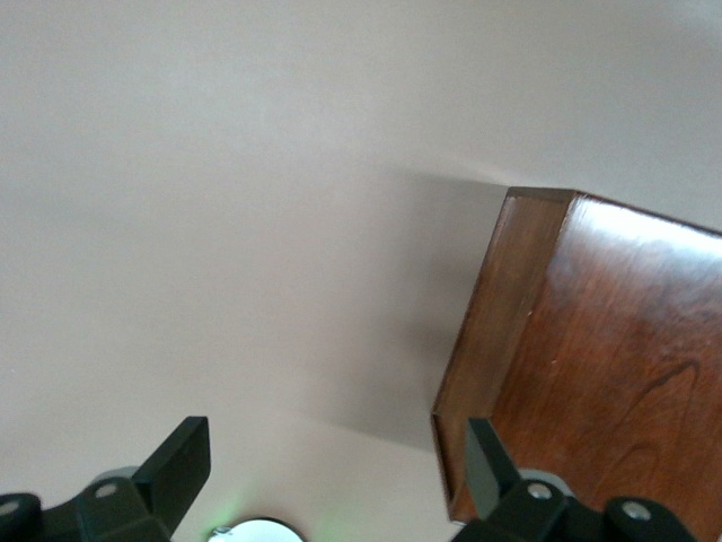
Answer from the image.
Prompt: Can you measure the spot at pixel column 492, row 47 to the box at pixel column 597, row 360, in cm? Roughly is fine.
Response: 39 cm.

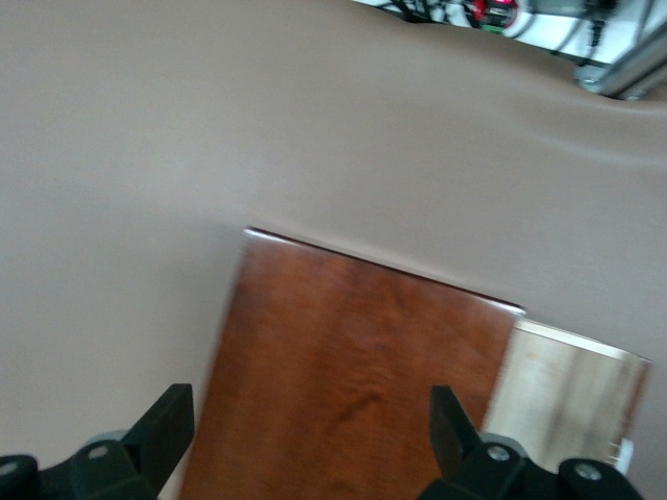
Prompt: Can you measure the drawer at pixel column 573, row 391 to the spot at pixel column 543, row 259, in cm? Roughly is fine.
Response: 19 cm.

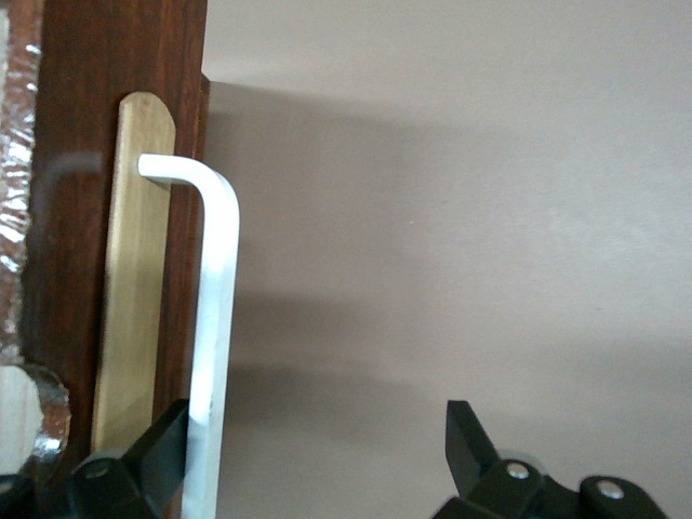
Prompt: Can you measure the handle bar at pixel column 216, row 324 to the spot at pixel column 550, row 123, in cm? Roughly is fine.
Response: 24 cm.

